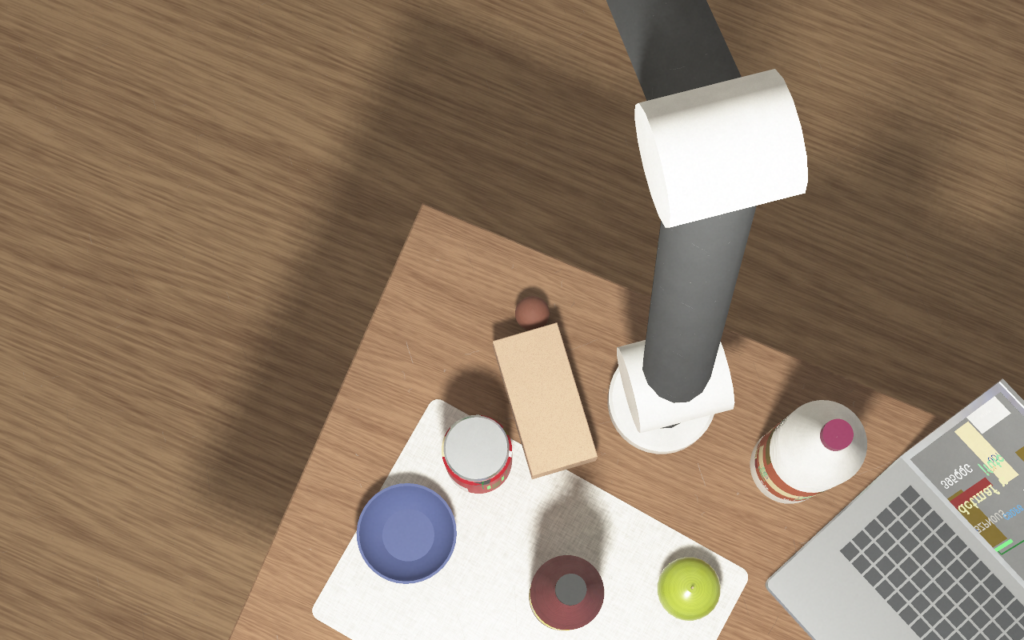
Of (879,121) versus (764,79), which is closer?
(764,79)

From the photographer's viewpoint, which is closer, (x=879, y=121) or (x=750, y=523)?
(x=750, y=523)

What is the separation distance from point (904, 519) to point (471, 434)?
51.0 centimetres

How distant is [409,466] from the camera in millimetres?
1998

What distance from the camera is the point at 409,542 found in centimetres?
197.9

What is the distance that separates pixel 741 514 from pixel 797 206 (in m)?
0.983

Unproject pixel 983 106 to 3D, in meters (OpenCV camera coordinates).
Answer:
(0.781, -0.353, 2.890)

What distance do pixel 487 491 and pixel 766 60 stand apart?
1.209 metres

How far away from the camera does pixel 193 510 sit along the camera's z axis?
277.2 centimetres

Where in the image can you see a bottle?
(566, 593)

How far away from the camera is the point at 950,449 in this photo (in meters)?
1.927

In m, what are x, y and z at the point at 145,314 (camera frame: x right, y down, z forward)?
(-0.594, -0.010, 2.829)

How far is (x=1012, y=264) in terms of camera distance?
2.842 meters

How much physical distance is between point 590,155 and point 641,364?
1129 millimetres

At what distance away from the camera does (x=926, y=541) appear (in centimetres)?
197.1

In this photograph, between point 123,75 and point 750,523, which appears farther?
point 123,75

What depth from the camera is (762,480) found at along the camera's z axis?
6.365ft

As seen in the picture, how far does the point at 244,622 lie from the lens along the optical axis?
1.968m
